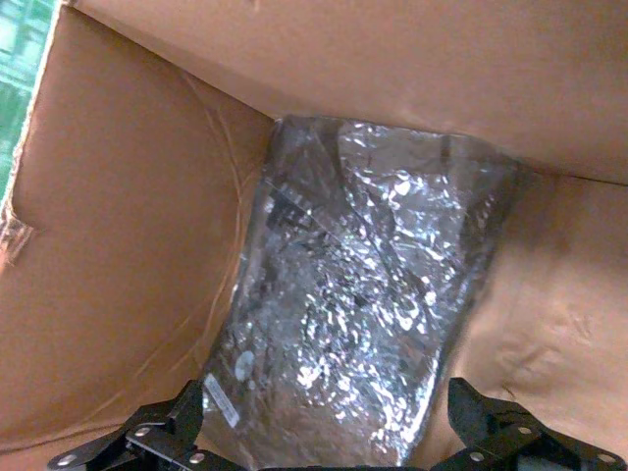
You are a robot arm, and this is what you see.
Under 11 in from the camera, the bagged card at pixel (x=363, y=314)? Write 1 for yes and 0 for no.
1
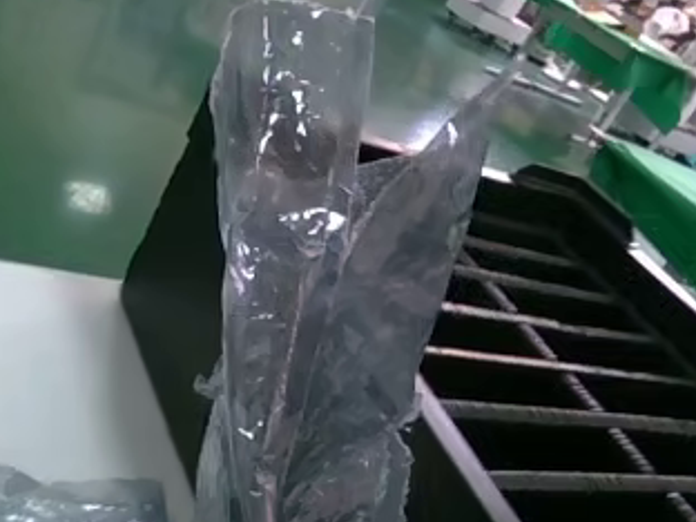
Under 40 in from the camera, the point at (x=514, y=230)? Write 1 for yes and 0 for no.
1
